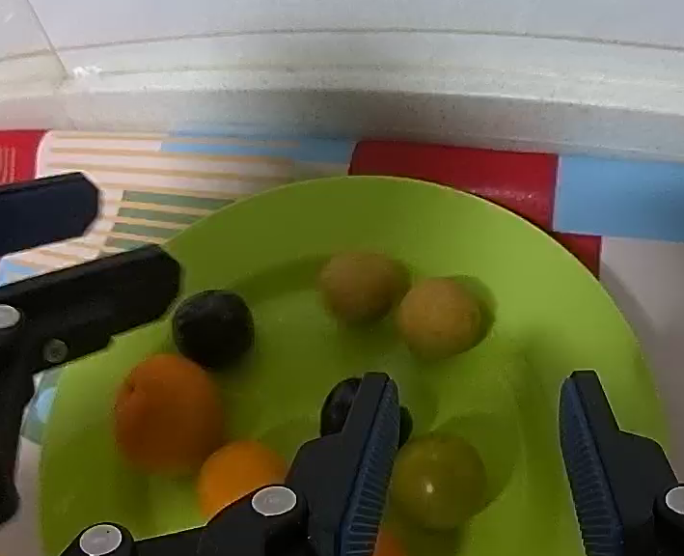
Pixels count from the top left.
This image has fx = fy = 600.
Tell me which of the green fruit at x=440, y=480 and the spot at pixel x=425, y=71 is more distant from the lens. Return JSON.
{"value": "spot at pixel x=425, y=71"}
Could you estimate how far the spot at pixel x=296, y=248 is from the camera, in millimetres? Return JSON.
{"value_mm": 232}
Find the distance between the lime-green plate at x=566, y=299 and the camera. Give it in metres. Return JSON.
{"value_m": 0.186}
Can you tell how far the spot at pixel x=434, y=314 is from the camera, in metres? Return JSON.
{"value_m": 0.191}
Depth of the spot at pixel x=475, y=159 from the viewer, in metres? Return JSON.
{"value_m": 0.232}
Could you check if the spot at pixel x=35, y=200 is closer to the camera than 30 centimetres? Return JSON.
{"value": true}
